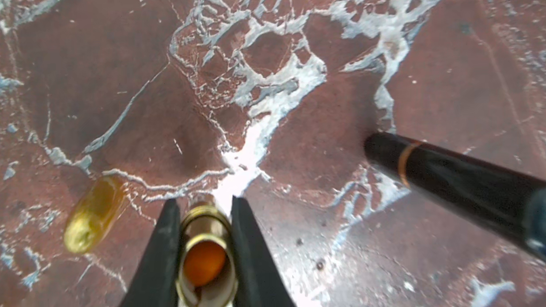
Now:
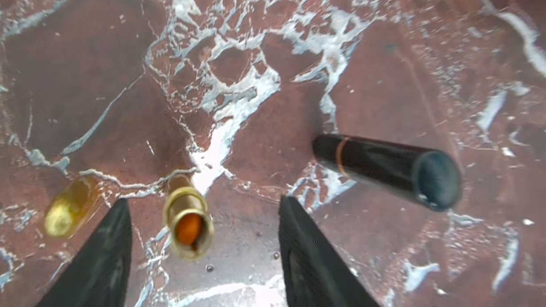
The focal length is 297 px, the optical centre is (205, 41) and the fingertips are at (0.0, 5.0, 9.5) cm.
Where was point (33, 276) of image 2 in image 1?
[61, 277]
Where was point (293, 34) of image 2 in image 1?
[343, 14]
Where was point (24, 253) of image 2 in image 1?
[50, 253]
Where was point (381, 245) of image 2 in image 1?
[443, 259]
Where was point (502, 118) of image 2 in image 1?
out of view
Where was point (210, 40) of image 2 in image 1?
[243, 24]
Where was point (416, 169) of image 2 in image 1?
[529, 213]
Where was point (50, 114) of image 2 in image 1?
[68, 109]
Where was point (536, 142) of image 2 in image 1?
out of view
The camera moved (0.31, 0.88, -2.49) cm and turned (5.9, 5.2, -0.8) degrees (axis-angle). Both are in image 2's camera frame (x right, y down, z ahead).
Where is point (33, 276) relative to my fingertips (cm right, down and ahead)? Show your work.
Match in image 1: (61, 277)
Lens distortion: small
Without the rotation = (61, 277) rotated by (-5.9, -5.2, 0.8) degrees = (5, 344)
Shift in y = 344 - 276 = 68 px
Pixels from centre = 344 - 41 = 303 px
Depth = (focal length * move down - pixels from centre * move ahead) / shift = (297 * 0.88 - 303 * (-2.49)) / 68 = (261.36 - (-754.47)) / 68 = 1015.83 / 68 = 14.9 cm
Right of the camera: about -8.6 cm
Down from the camera: about 11.0 cm
Offset = (right, down, depth) - fingertips = (-8.6, 11.0, 14.9) - (0.0, 5.0, 9.5) = (-8.6, 6.0, 5.4) cm
Is that point where the fingertips would close? no
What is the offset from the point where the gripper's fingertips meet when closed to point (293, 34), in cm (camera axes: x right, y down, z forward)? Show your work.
Match in image 1: (343, 14)
Lens distortion: small
Without the rotation = (343, 14) rotated by (-5.9, -5.2, 0.8) degrees = (311, 47)
Shift in x = 311 - 293 = 18 px
Pixels from centre = 311 - 205 = 106 px
Depth = (focal length * move right - pixels from centre * move ahead) / shift = (297 * 0.31 - 106 * (-2.49)) / 18 = (92.07 - (-263.94)) / 18 = 356.01 / 18 = 19.8 cm
Right of the camera = (x - centre x) * depth / focal length = (293 - 205) * 19.8 / 297 = 5.9 cm
Down from the camera = (y - centre y) * depth / focal length = (34 - 41) * 19.8 / 297 = -0.5 cm
Offset = (right, down, depth) - fingertips = (5.9, -0.5, 19.8) - (0.0, 5.0, 9.5) = (5.9, -5.5, 10.3) cm
Is that point where the fingertips would close? no
